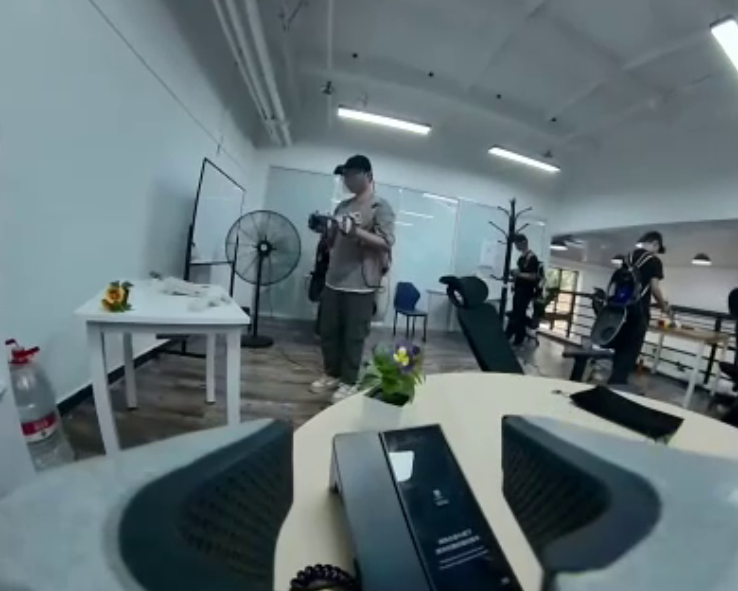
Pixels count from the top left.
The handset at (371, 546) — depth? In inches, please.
6.8 in from the camera.
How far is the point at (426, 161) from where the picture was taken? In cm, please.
The depth is 467.3 cm.
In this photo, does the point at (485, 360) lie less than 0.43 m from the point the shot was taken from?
Nope.
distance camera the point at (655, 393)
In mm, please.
Depth: 2168 mm.
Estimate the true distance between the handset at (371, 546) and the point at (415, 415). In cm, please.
That's roughly 34.6 cm.
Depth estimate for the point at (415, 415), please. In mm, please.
About 506 mm.
